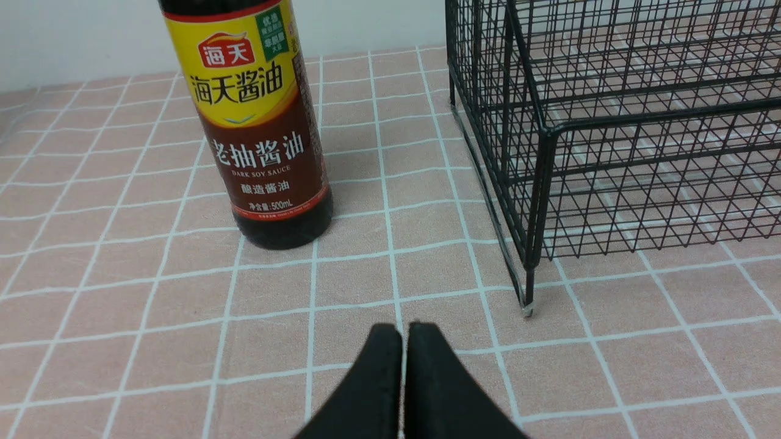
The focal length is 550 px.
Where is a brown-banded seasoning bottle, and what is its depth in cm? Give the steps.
Location: (255, 135)
Endpoints: (204, 131), (310, 95)
Size in pixels = √((310 − 204)² + (131 − 95)²) = 112 px
Real size ≈ 6.5 cm
Depth = focal length × real size / size in pixels = 550 × 6.5 / 112 = 31.9 cm
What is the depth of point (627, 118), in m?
0.251
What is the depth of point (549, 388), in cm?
28.5
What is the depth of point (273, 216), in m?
0.355
